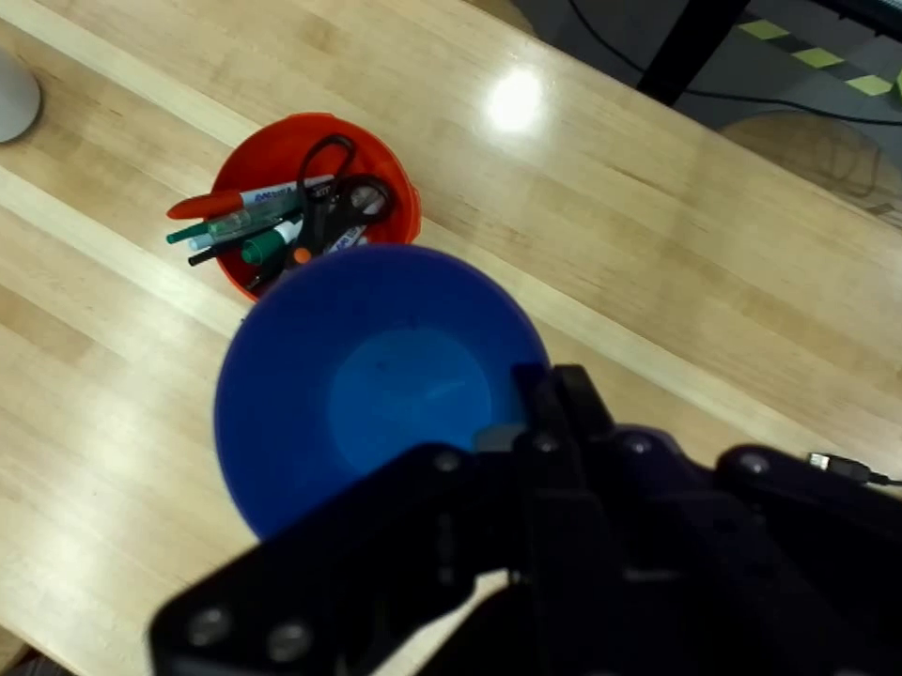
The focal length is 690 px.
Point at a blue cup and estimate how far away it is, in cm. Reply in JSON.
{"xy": [316, 366], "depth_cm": 19.1}
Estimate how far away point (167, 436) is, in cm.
51.9
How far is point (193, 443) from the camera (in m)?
0.52
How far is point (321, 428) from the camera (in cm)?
19.4
